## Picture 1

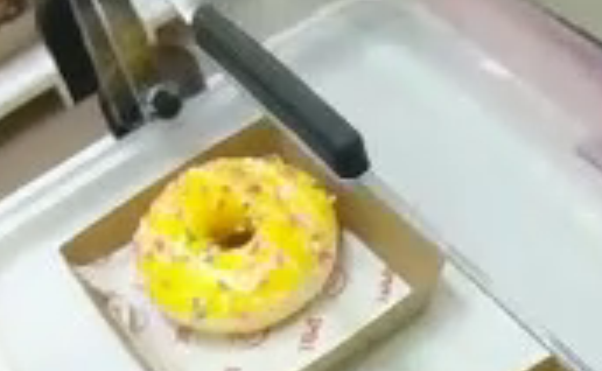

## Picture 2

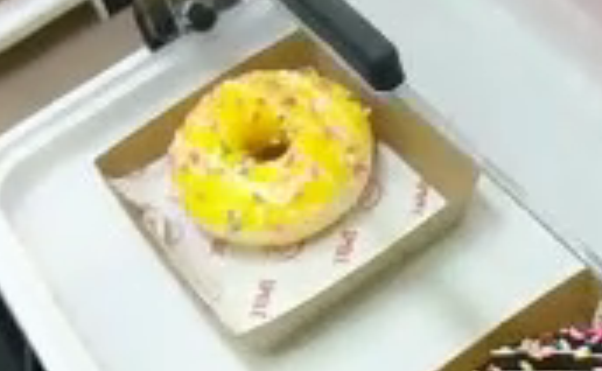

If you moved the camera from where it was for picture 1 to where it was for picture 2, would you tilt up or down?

Down

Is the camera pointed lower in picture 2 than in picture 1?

Yes

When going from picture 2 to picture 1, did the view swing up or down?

Up

